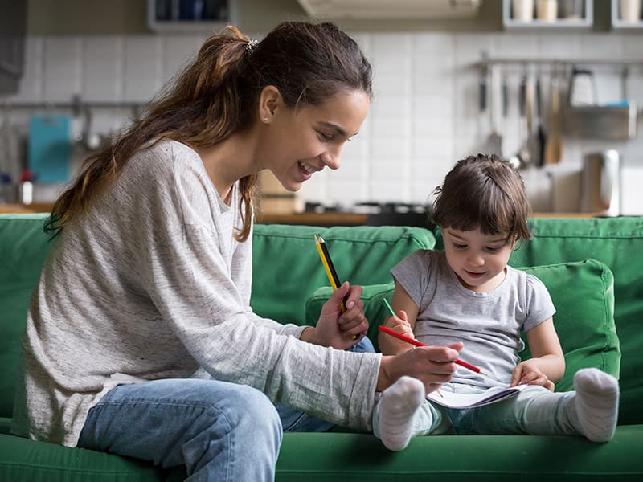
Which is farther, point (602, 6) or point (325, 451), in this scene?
point (602, 6)

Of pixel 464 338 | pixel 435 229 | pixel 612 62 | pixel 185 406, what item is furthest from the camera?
pixel 612 62

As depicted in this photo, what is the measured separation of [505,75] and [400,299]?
3.13 m

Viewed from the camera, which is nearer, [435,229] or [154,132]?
[154,132]

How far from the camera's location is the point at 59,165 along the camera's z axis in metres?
4.88

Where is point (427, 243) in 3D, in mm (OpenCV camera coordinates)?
(255, 5, 2076)

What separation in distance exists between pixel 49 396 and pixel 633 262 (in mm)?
1288

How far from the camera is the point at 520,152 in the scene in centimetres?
452

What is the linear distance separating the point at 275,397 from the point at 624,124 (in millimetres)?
3553

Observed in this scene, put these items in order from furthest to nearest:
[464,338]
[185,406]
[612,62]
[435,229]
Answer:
[612,62] > [435,229] > [464,338] > [185,406]

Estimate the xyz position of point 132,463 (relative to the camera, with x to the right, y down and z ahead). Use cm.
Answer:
(-31, 36, 139)

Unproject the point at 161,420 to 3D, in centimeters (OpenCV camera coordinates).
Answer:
(-25, 28, 134)

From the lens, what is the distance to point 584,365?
1.73m

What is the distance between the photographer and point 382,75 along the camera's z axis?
4684 mm

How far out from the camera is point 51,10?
4.90 m

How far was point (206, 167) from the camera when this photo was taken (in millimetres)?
1505

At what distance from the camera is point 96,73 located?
4.89 meters

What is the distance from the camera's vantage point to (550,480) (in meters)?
1.35

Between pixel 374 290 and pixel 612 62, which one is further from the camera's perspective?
pixel 612 62

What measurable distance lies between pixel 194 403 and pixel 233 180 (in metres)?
0.44

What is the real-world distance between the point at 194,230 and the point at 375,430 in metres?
0.43

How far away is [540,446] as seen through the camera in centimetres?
137

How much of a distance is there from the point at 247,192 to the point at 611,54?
3.40 metres
